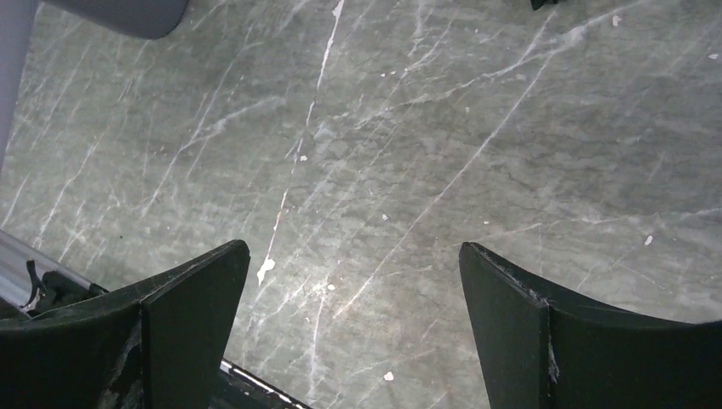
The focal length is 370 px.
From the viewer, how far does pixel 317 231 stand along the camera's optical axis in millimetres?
400

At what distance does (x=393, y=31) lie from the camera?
0.376 m

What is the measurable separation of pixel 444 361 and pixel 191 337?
30.3 cm

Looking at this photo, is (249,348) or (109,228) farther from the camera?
(109,228)

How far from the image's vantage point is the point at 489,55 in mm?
345

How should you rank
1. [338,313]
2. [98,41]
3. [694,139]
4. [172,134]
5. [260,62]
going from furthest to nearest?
1. [98,41]
2. [172,134]
3. [260,62]
4. [338,313]
5. [694,139]

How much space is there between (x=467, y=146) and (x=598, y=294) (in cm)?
17.0

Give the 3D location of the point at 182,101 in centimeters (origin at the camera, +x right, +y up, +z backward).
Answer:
(-23.3, 12.7, -46.3)

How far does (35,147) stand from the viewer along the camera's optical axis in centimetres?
55.4

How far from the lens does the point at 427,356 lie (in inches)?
14.15

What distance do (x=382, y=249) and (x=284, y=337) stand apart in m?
0.153

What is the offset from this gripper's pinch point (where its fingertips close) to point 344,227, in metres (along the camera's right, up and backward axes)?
(-0.019, -0.007, -0.240)

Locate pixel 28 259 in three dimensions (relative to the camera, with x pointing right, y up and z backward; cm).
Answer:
(-50.3, -8.4, -54.2)

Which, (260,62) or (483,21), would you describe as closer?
(483,21)

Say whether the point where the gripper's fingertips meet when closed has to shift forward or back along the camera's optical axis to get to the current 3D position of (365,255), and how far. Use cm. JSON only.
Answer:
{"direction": "forward", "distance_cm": 23.2}

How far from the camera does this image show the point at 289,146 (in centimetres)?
41.2

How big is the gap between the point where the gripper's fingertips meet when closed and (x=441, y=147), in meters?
0.234

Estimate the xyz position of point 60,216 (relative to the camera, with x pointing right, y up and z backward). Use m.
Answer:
(-0.450, -0.021, -0.535)

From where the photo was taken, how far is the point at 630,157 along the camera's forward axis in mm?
308

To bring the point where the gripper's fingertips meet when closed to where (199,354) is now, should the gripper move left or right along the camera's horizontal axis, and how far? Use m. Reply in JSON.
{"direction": "left", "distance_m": 0.044}

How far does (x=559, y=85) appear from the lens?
1.068ft

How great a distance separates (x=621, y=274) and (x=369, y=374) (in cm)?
25.1

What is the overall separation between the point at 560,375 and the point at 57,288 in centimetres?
65.8

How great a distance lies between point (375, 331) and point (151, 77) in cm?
42.7

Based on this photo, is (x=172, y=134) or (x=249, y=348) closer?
(x=249, y=348)

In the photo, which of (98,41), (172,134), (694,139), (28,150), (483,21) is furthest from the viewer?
(28,150)

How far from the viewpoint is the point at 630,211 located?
307 millimetres
